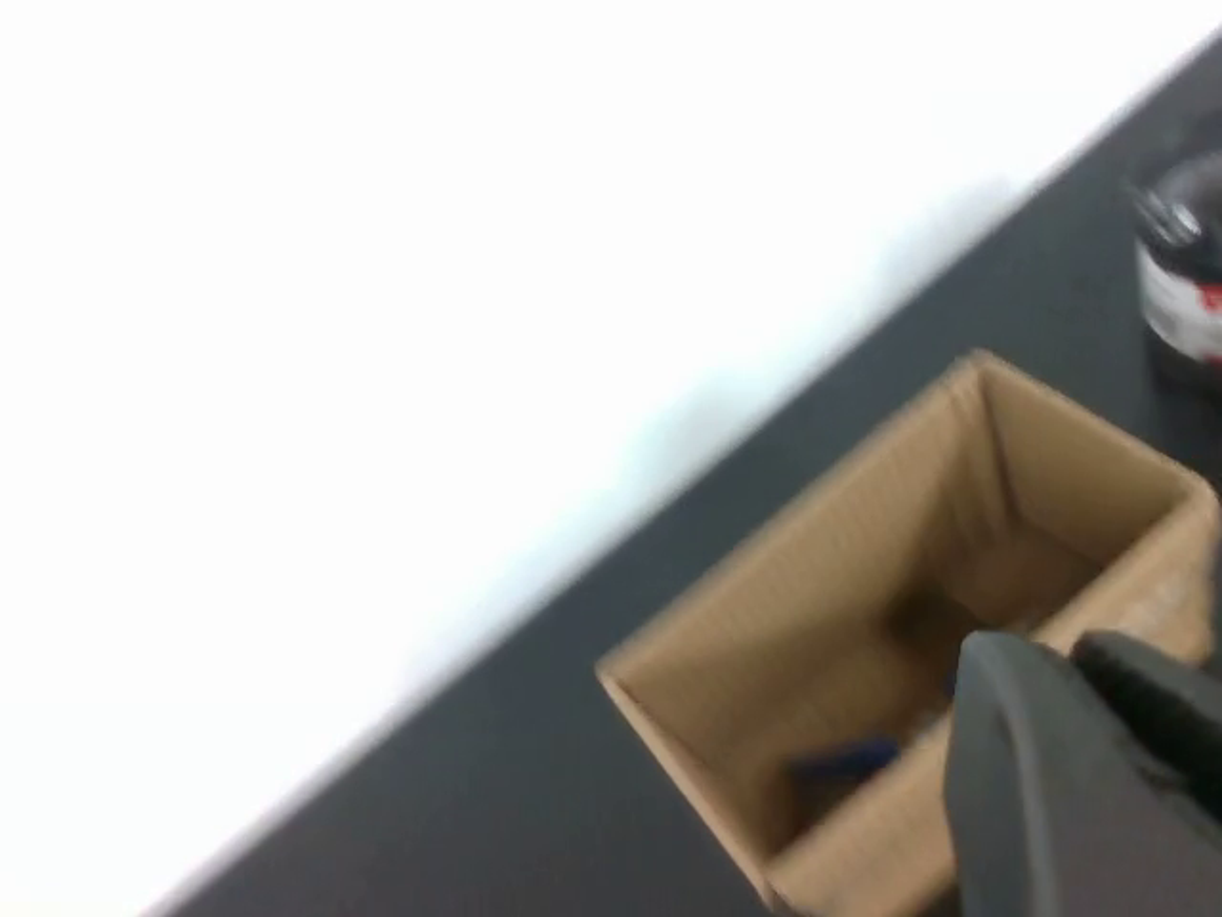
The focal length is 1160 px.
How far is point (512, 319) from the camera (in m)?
0.525
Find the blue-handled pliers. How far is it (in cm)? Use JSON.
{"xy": [841, 763], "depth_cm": 49.2}
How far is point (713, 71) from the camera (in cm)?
49.9
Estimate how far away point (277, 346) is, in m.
0.479
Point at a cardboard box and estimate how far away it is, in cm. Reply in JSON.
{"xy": [898, 575], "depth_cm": 50.0}
